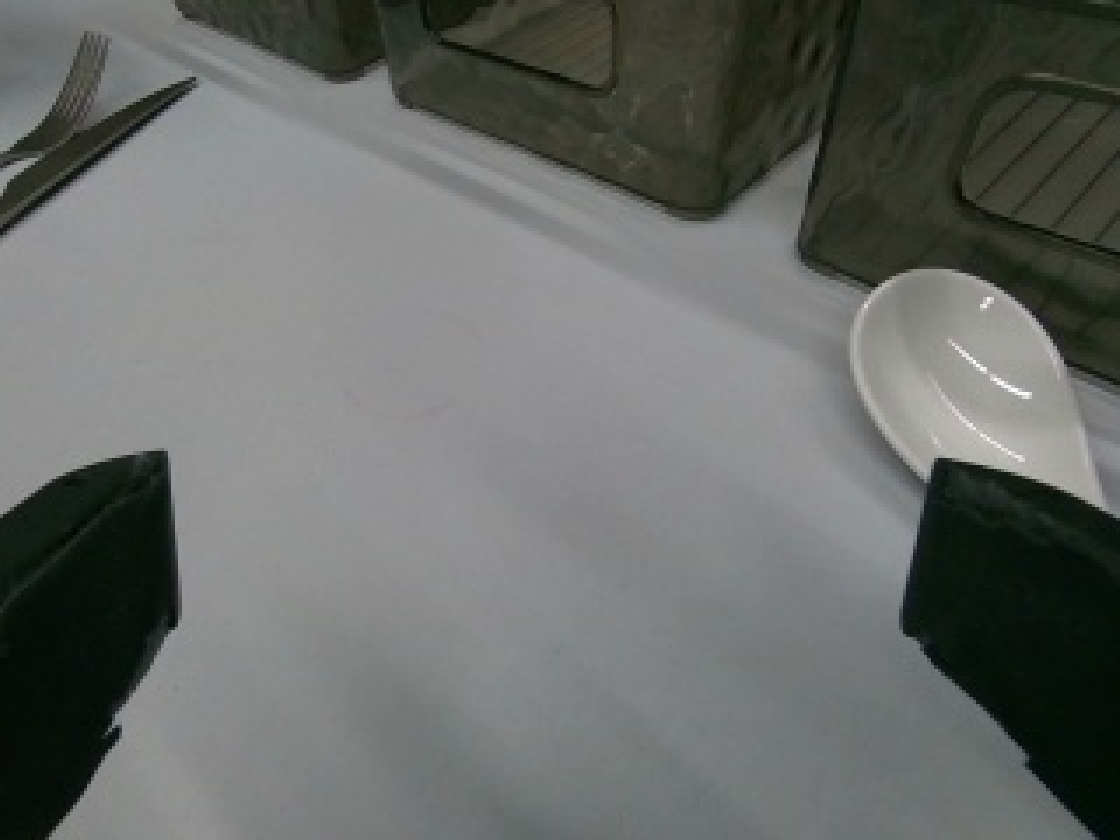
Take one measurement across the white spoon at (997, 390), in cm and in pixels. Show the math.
Actual size ≈ 4.0 cm
Opposite edges: (881, 427), (1065, 370)
Size in pixels = √((1065 - 881)² + (427 - 370)²) = 193 px
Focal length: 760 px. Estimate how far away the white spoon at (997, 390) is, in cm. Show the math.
Depth = focal length · actual size / size in pixels = 760 · 4.0 / 193 = 15.8 cm
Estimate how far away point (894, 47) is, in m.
0.162
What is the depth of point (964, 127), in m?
0.161
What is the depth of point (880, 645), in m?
0.140
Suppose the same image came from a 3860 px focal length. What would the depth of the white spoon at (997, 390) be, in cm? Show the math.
Depth = focal length · actual size / size in pixels = 3860 · 4.0 / 193 = 80.0 cm
